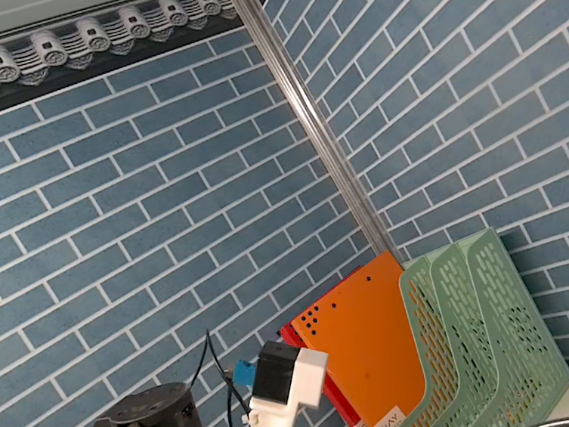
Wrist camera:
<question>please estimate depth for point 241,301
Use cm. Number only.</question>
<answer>90.4</answer>
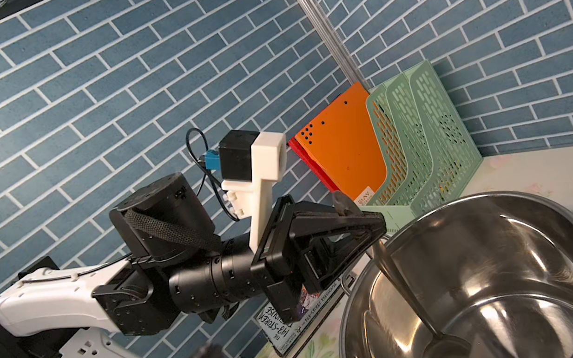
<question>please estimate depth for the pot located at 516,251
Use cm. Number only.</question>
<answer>35.6</answer>
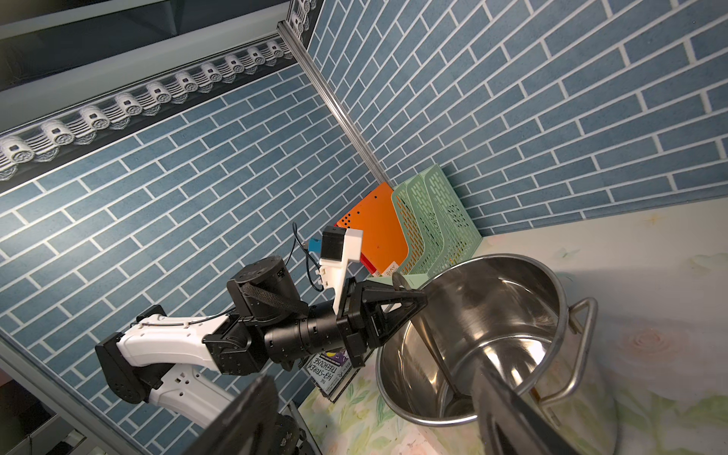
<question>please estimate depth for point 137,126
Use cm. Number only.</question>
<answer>67.9</answer>
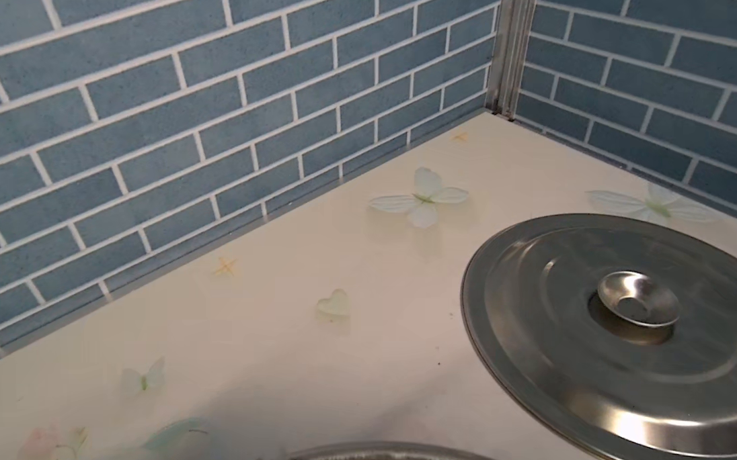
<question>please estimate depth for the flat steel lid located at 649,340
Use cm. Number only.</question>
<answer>41.5</answer>
